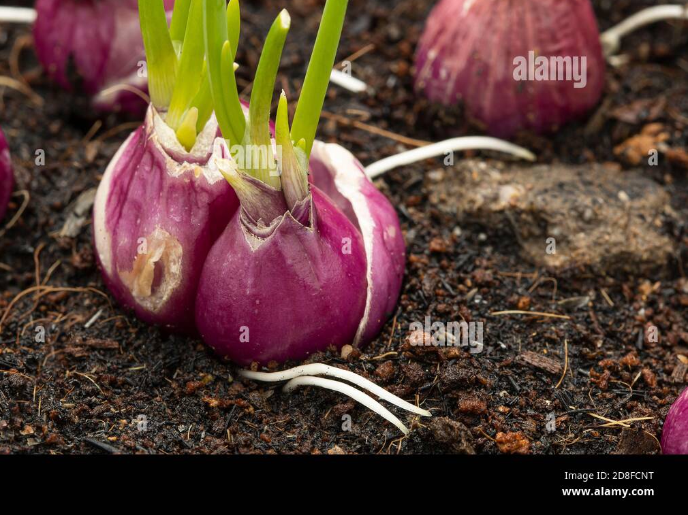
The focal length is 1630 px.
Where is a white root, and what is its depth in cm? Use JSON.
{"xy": [340, 376], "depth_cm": 28.4}
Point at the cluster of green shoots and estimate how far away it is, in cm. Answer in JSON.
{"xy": [212, 55], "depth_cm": 26.1}
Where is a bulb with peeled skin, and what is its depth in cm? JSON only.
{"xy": [516, 40], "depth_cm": 32.9}
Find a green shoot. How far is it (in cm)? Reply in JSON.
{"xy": [265, 83], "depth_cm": 26.4}
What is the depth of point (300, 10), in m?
0.380
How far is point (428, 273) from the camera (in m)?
0.312
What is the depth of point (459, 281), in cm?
31.3
